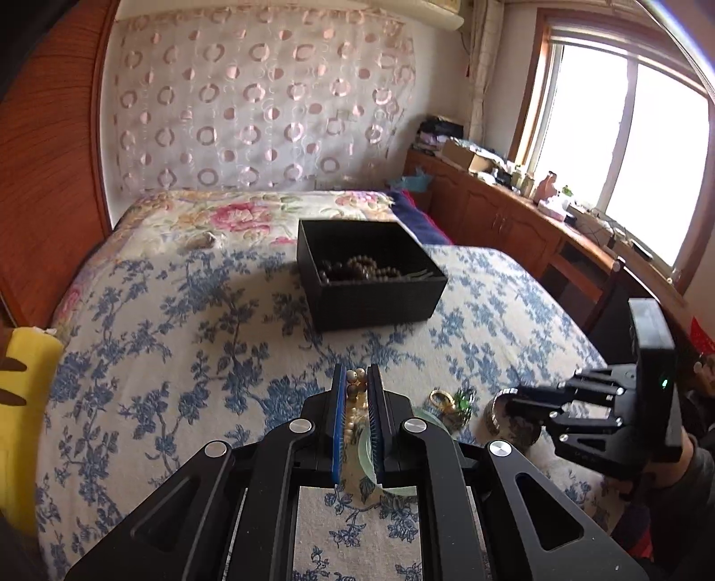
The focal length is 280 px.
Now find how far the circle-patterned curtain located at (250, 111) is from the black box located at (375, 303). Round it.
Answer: About 194 cm
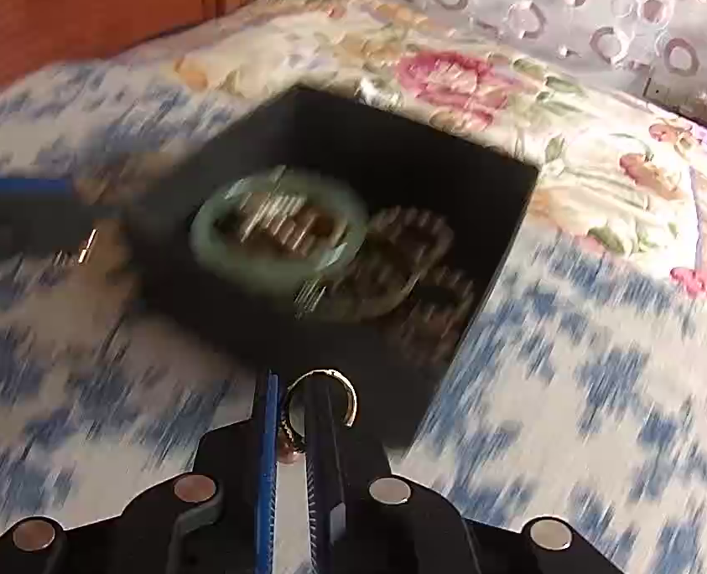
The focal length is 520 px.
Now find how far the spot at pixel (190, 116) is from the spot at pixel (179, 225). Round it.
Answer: About 15 cm
